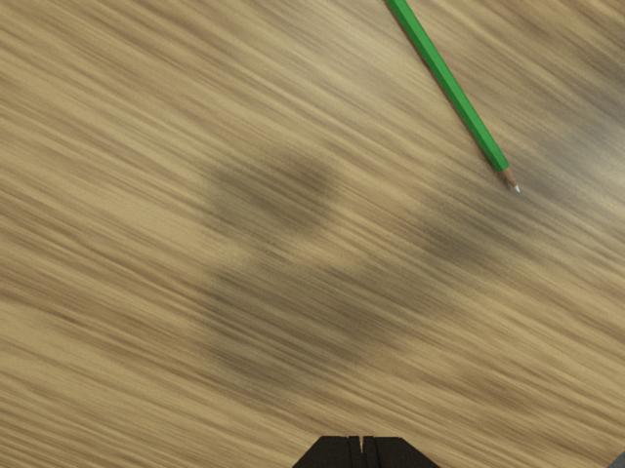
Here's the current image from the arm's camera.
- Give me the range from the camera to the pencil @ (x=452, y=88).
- 19.2 cm
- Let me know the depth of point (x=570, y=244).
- 22.5 cm
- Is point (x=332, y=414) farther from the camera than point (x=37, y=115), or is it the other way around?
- point (x=332, y=414)
